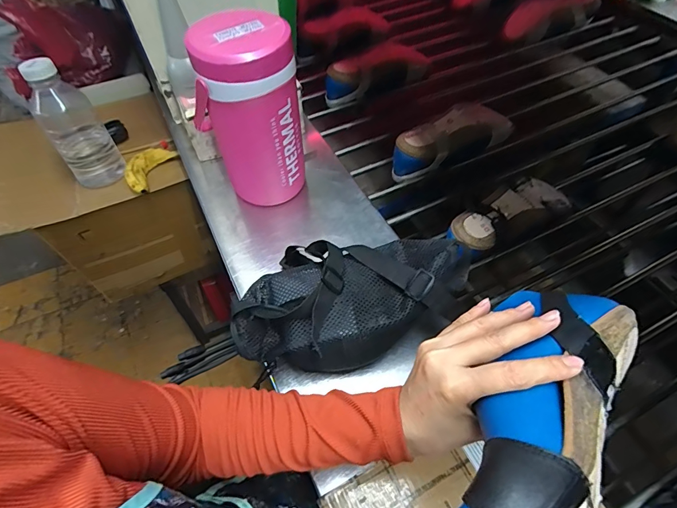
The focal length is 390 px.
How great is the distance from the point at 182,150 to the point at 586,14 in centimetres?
104.1

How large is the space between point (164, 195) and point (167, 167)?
0.077 m

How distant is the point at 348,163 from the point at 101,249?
0.537m

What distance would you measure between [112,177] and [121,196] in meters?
0.066

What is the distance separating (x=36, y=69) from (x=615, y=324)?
803mm

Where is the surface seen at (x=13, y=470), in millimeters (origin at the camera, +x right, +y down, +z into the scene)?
(-134, 89, 159)

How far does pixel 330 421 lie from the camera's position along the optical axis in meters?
0.313

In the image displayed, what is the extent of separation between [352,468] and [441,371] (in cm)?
18.9

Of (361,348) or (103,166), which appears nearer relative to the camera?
(361,348)

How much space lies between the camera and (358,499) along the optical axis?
1.214ft

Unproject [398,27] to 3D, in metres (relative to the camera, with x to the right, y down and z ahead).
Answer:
(0.155, -0.586, 1.001)

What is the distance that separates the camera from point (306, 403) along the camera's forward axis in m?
0.335

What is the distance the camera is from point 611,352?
0.261m

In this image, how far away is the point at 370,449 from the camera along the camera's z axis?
29.8 centimetres

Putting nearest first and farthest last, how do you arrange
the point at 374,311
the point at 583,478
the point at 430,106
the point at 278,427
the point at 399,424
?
1. the point at 583,478
2. the point at 399,424
3. the point at 278,427
4. the point at 374,311
5. the point at 430,106

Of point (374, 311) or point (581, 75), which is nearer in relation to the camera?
point (374, 311)

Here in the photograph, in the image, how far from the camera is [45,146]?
748 millimetres

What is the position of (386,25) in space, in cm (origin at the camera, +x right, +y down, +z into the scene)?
(12.4, -59.7, 101.2)

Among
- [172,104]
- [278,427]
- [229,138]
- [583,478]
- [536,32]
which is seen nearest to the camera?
[583,478]

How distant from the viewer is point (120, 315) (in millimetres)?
1372

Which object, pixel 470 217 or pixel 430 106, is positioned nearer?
pixel 470 217

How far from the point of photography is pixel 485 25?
1161 mm

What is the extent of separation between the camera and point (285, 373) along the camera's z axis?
445mm
